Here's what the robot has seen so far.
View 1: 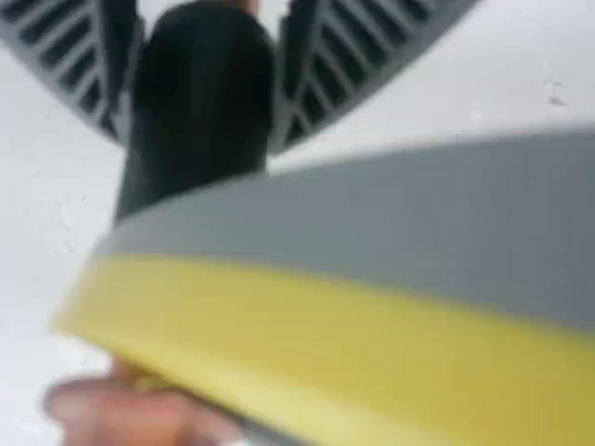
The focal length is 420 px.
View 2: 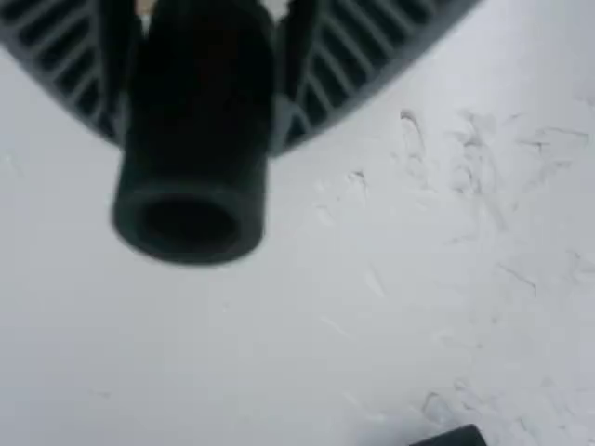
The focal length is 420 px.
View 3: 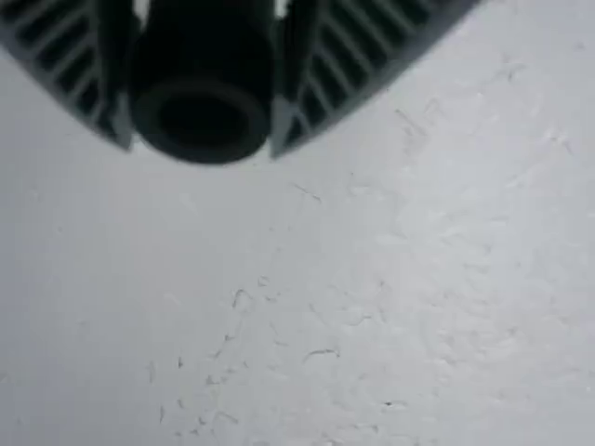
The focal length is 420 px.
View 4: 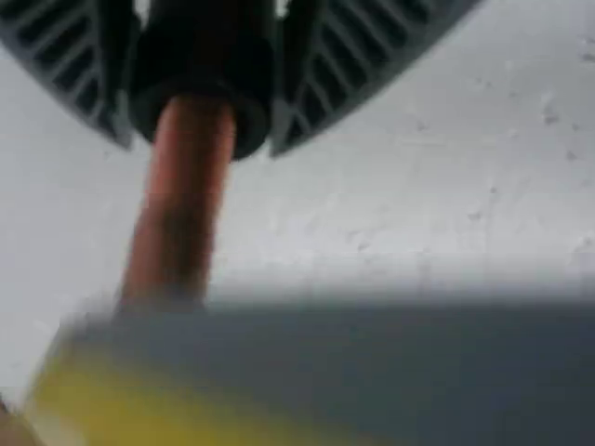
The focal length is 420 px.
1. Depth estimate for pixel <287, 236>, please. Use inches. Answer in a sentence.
That's 10.4 inches.
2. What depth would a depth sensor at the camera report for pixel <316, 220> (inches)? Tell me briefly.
Looks like 10.4 inches.
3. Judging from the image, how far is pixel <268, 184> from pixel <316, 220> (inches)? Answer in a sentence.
It's about 1.5 inches.
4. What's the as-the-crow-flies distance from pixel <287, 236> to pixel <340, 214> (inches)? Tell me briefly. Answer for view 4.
Roughly 1.5 inches.
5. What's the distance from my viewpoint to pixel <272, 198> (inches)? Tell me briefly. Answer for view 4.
Close to 10.5 inches.
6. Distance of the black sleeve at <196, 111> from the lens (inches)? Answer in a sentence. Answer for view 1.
It's 3.1 inches away.
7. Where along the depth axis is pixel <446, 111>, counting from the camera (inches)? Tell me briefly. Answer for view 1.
13.3 inches from the camera.
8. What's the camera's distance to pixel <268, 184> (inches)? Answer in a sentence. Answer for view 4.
I'd say 10.5 inches.
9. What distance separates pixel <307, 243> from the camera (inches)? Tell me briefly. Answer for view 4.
Around 10.4 inches.
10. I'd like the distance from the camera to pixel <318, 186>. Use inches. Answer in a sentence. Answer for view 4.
It's 10.3 inches away.
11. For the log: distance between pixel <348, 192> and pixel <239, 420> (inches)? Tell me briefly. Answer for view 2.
~5.6 inches
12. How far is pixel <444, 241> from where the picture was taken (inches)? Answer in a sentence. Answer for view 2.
I'd say 9.4 inches.
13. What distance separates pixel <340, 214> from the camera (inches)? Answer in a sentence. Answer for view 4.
Its depth is about 10.4 inches.
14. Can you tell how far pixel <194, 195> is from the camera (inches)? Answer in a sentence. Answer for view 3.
It's 11.4 inches away.
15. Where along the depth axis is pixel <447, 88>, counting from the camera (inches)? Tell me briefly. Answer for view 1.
About 13.7 inches from the camera.
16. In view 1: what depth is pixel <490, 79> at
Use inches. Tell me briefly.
Roughly 13.8 inches.
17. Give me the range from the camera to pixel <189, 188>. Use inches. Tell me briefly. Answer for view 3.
About 11.5 inches.
